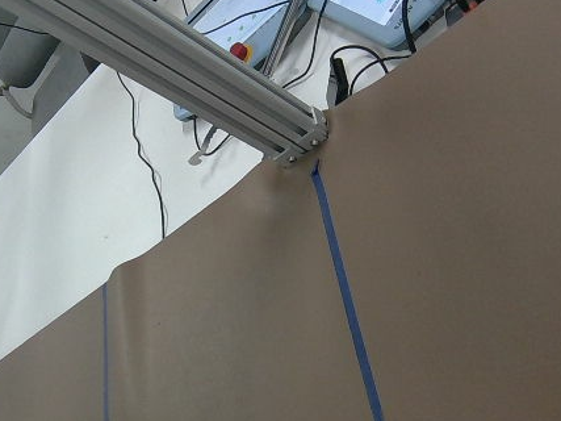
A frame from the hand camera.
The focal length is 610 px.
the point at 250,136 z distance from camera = 62.2 cm
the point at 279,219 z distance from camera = 65.9 cm
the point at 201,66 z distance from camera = 53.4 cm
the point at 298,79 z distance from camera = 88.2 cm
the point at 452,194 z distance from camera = 52.4 cm
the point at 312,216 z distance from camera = 62.7 cm
